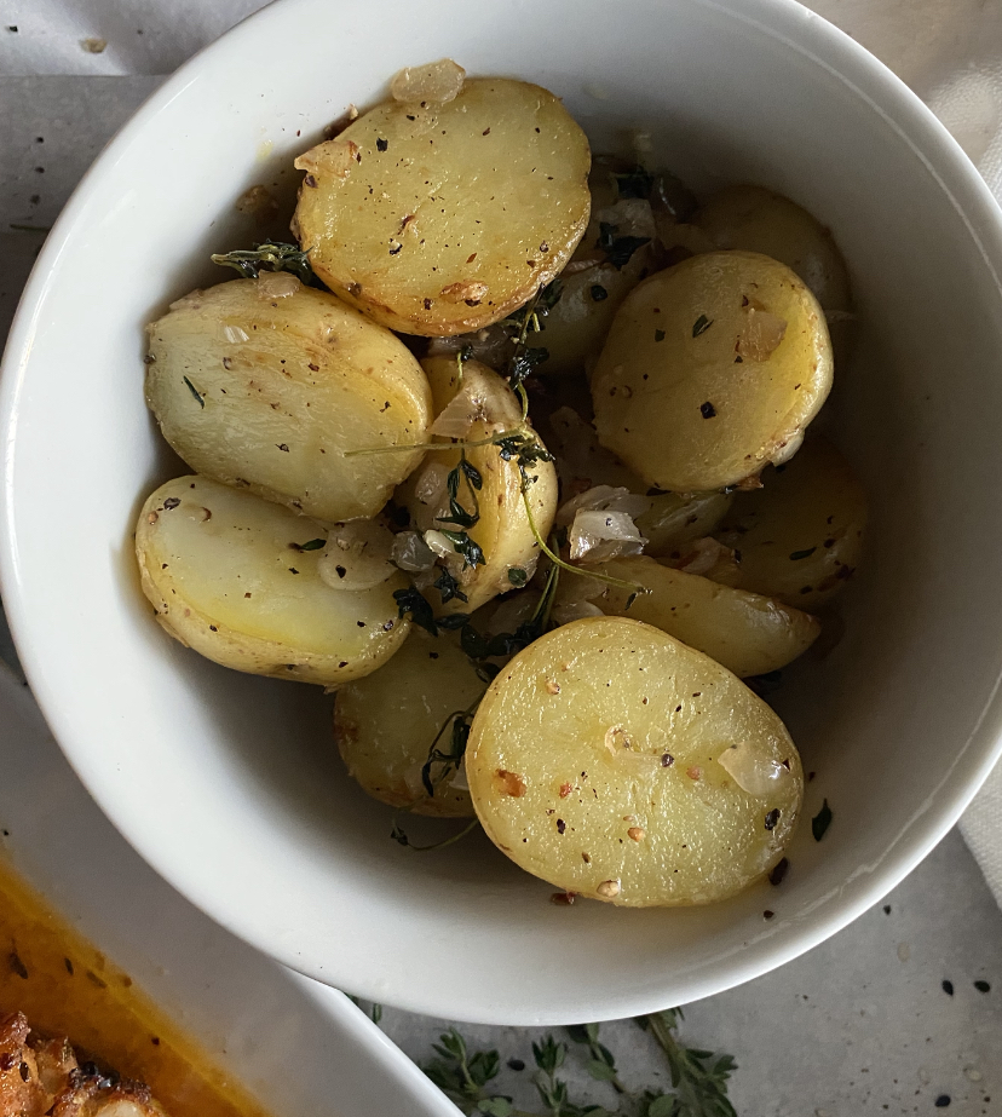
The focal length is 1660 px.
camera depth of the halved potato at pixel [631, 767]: 25.1 cm
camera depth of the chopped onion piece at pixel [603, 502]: 26.3 cm
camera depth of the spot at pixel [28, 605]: 23.8 cm
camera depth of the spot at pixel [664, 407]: 25.9 cm
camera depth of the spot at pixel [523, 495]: 24.7 cm
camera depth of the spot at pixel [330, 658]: 25.6 cm
